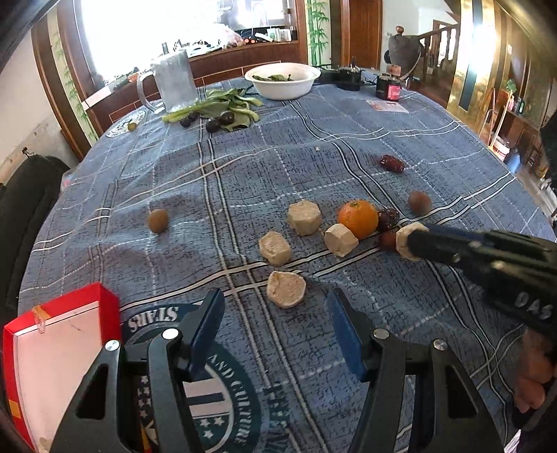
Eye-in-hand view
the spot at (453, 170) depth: 21.4 cm
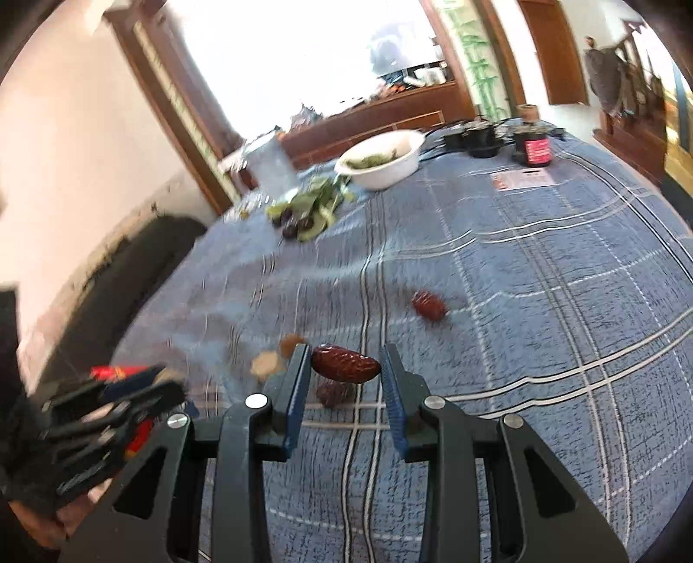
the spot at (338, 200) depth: 41.7 cm
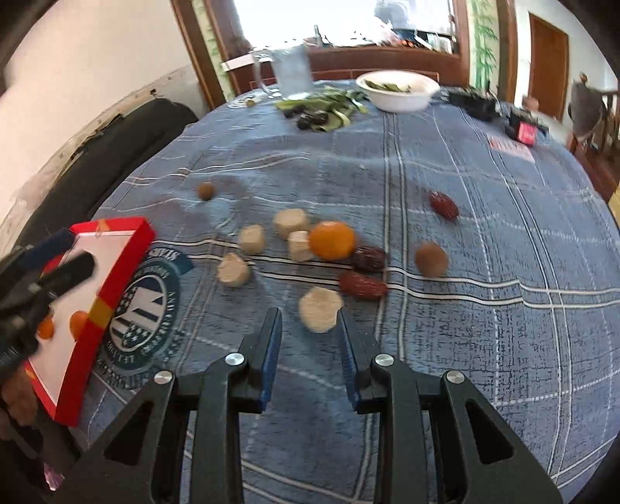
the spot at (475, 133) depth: 27.1 cm
